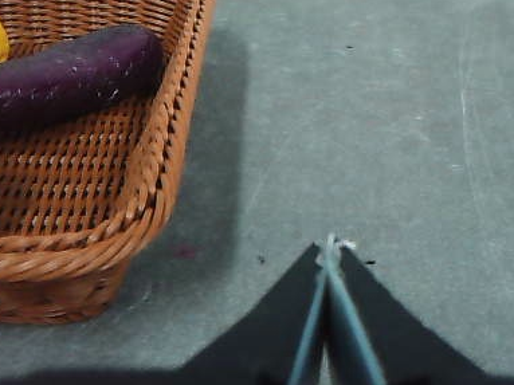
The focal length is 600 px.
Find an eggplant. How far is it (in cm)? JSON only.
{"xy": [79, 75], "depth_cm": 32.4}
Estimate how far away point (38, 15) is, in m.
0.414
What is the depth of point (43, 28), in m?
0.417
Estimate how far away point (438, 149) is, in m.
0.388
